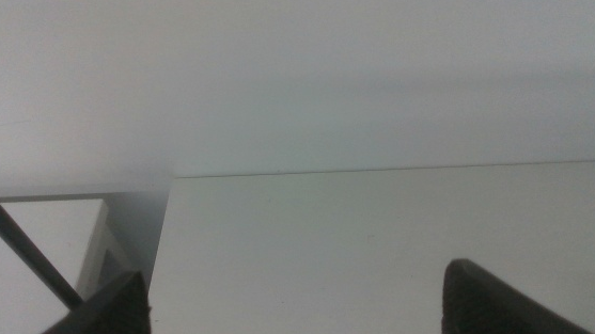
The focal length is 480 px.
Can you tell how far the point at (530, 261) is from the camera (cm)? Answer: about 60.4 cm
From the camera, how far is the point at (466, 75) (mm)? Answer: about 593 mm
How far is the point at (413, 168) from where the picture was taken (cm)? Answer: about 72.1 cm
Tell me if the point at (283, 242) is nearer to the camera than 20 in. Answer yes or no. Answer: no
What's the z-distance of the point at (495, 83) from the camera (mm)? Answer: about 601 mm
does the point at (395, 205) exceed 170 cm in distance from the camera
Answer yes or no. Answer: no
